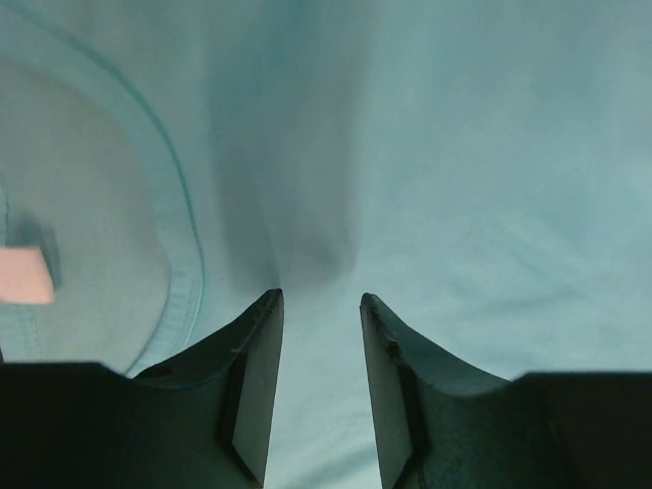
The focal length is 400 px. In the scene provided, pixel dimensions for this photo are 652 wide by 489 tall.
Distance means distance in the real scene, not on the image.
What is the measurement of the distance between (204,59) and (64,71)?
1.64 inches

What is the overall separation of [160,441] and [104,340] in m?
0.143

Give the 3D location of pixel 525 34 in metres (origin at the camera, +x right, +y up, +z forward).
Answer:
(0.070, 0.076, 0.139)

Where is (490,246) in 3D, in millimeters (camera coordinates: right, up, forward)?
(76, 1, 184)

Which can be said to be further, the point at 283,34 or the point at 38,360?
the point at 38,360

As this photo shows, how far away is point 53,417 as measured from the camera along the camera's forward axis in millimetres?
32

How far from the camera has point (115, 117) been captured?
128 millimetres

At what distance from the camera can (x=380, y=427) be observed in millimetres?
102

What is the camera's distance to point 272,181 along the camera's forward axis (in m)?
0.149

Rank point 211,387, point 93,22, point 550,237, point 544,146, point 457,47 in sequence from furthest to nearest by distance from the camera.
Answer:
point 550,237 → point 544,146 → point 457,47 → point 93,22 → point 211,387

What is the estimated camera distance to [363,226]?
0.166 meters

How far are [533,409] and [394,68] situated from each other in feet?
0.420

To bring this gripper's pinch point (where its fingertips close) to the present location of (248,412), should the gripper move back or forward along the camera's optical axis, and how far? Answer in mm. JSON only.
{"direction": "back", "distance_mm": 63}

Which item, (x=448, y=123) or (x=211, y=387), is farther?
(x=448, y=123)

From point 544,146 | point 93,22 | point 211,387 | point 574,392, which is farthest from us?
point 544,146

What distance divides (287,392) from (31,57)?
175mm

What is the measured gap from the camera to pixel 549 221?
0.183m

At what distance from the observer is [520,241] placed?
18.6cm

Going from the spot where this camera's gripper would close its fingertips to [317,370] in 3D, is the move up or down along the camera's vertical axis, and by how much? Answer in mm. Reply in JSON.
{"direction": "down", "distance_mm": 44}

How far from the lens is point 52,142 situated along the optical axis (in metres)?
0.128

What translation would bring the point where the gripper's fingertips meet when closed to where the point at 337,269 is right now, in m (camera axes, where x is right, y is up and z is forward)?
(0.006, 0.010, 0.025)

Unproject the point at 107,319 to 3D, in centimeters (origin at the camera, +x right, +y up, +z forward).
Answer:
(-9.2, -3.0, 16.5)

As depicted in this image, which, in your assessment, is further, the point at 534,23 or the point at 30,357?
the point at 30,357

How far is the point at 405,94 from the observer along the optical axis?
142 millimetres

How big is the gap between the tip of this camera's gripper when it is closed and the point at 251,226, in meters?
0.040

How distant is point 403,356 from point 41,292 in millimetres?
145

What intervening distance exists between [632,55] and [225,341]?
0.179 meters
